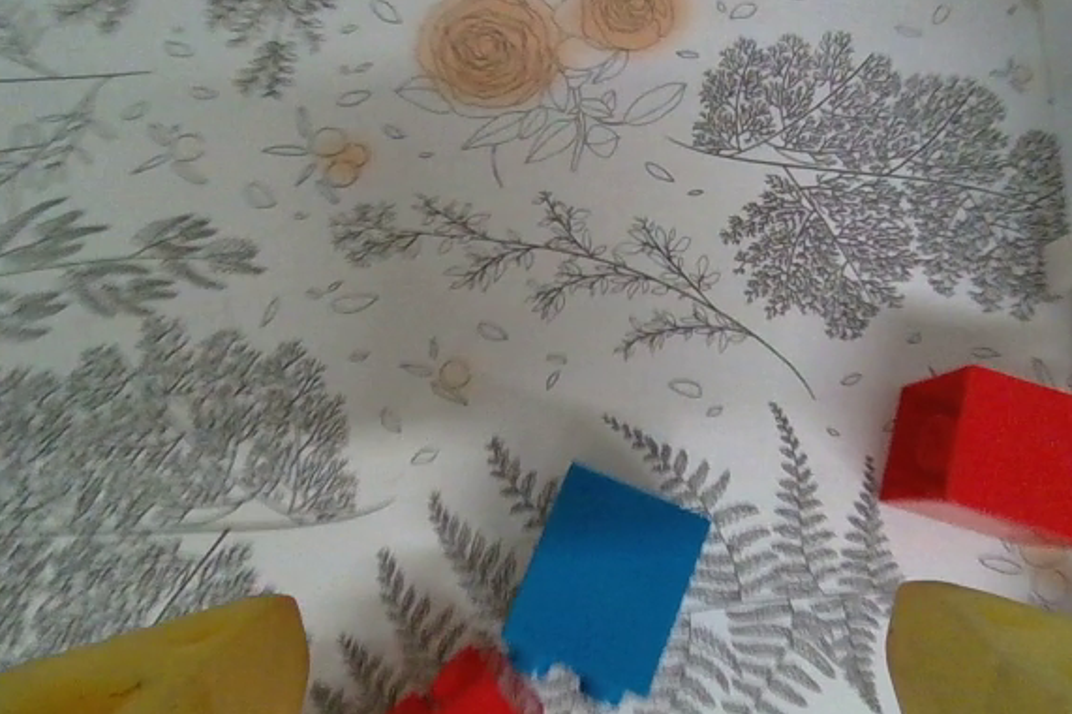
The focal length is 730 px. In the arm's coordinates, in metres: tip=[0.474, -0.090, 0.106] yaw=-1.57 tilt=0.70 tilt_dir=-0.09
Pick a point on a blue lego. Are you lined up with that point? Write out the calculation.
Blue lego: at (596, 609)
Spot straight below the gripper: (574, 596)
Offset right in the image ~ 0.004 m
Offset up in the image ~ -0.002 m
Image right, in the arm's axes = (cos(yaw), sin(yaw)) = (cos(-1.57), sin(-1.57)) = (0.001, -1.000)
Image up, in the arm's axes = (-sin(yaw), cos(yaw)) = (1.000, 0.001)
Move = offset right * image right + offset up * image up = 0.004 * (0.001, -1.000) + (-0.002) * (1.000, 0.001) = (-0.002, -0.004) m
New position = tip + move = (0.474, -0.090) + (-0.002, -0.004) = (0.472, -0.094) m
Length of the move = sqrt((-0.002)**2 + (-0.004)**2) = 0.004 m
Lined up (within 0.02 m)? 0.004 < 0.02, so yes
